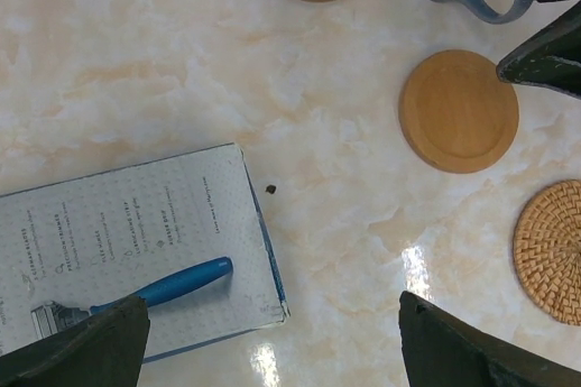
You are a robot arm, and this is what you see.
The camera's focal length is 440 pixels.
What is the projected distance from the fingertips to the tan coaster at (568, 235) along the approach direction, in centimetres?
13.5 cm.
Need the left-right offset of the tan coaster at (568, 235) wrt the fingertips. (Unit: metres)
Looks like 0.219 m to the right.
